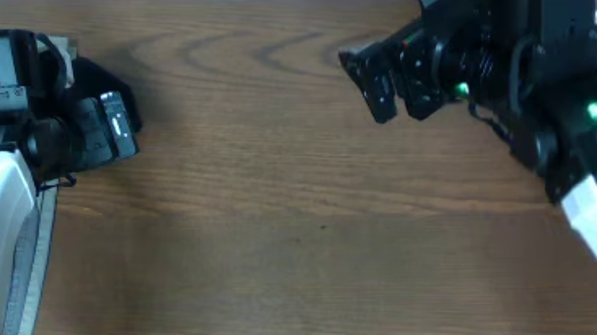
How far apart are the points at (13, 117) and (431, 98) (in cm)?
33.7
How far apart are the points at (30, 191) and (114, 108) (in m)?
0.22
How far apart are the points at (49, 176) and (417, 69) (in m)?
0.40
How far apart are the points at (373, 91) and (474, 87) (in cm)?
8.3
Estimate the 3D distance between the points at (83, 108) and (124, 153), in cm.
6.1
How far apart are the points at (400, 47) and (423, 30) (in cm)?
2.5
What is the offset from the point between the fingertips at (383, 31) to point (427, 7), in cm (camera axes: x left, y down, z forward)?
-4.1, -2.4, 0.5
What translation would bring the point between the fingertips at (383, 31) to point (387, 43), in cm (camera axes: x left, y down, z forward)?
0.8, 3.6, -8.9
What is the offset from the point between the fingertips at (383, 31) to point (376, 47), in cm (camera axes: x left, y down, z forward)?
1.7, 4.0, -8.8
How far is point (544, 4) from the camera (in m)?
0.46
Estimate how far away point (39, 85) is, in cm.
67.4
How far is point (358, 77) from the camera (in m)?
0.64
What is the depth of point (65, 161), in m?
0.73
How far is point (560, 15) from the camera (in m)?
0.46
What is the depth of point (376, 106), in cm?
61.3
